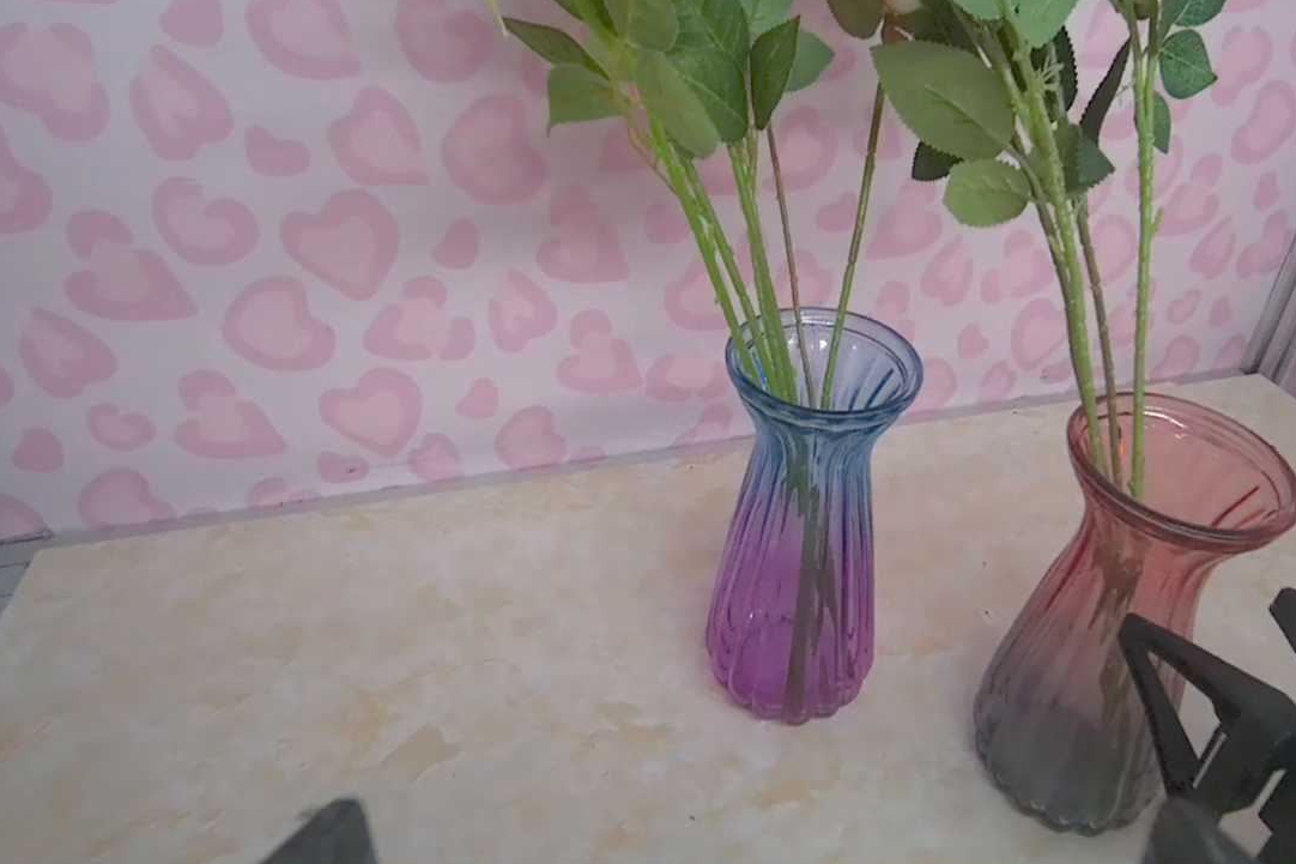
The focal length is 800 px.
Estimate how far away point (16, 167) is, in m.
0.487
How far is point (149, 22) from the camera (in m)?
0.474
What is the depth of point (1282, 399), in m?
0.825
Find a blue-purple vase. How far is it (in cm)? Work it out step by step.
Pixel: (800, 565)
Edges: (761, 717), (833, 310)
Size in the image = sqrt((833 - 761)**2 + (717 - 310)**2) = 413 px
Physical size ~ 23.2 cm
Depth = focal length * physical size / size in the image = 800 * 23.2 / 413 = 44.9 cm
